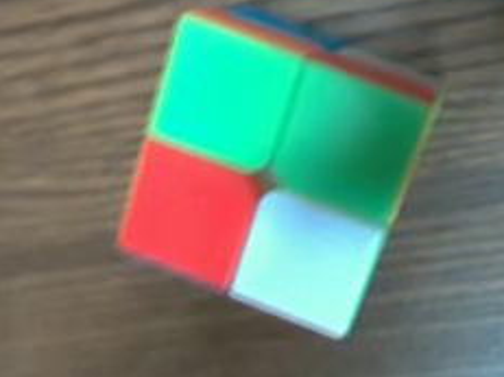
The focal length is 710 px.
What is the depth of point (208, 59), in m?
0.129
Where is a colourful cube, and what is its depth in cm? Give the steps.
Position in the image: (291, 120)
Endpoints: (151, 117), (397, 213)
Size in pixels = √((397 − 151)² + (213 − 117)²) = 264 px
True size ≈ 4.9 cm
Distance = focal length × true size ÷ size in pixels = 710 × 4.9 ÷ 264 = 13.2 cm
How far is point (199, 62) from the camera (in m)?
0.129
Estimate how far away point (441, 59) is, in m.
0.171
